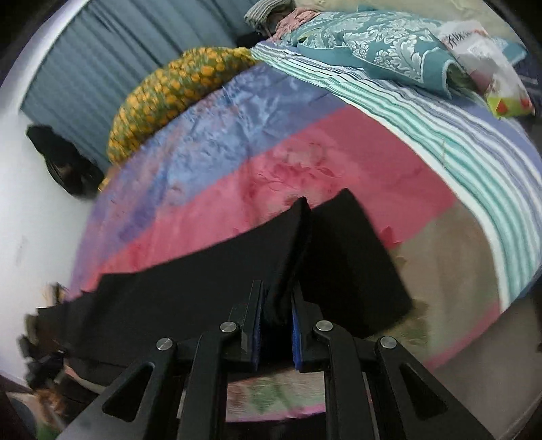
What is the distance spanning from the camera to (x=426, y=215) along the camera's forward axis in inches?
5.97

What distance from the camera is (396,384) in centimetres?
4.3

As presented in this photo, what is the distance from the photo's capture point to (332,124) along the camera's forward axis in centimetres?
27.7

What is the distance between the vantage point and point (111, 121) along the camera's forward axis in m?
1.63

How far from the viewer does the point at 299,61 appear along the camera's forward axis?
503mm

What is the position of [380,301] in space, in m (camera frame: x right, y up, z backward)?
(0.079, -0.052, -0.135)

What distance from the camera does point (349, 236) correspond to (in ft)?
0.57

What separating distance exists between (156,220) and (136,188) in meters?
0.30

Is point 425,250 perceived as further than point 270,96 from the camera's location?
No

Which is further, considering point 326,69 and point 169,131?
point 169,131

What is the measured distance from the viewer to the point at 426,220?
0.491 feet

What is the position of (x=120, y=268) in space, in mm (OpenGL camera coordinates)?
(-338, -81, -362)

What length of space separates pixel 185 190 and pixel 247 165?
0.489 ft

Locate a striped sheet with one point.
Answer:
(457, 142)

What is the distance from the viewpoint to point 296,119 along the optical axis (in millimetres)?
329

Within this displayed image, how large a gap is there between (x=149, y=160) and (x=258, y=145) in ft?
1.76

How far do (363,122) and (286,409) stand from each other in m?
0.36

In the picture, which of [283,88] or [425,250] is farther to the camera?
[283,88]
